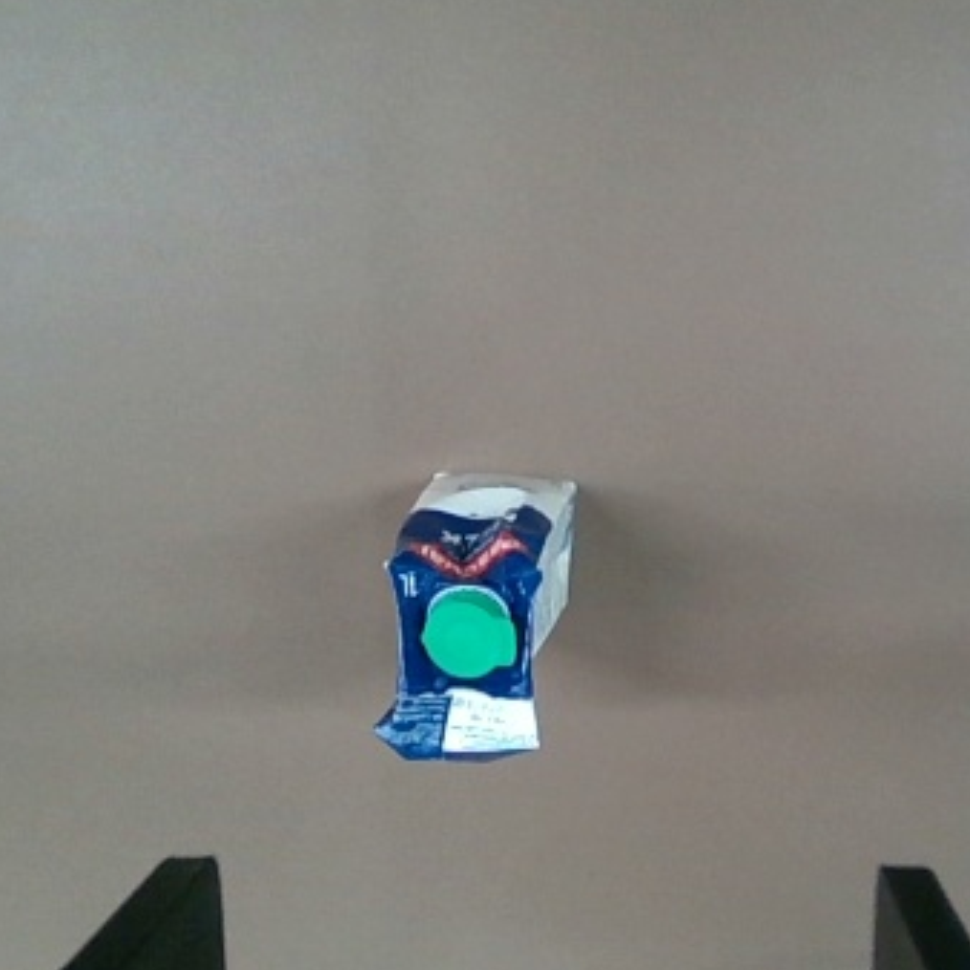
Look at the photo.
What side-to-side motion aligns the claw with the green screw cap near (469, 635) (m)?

Around 0.047 m left.

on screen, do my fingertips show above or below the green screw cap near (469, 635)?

In the image, the fingertips are below the green screw cap near (469, 635).

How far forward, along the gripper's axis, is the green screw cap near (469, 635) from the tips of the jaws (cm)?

24.5 cm from the fingertips.

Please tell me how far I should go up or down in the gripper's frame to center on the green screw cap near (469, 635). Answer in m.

It's 0.022 m down in the gripper's frame.

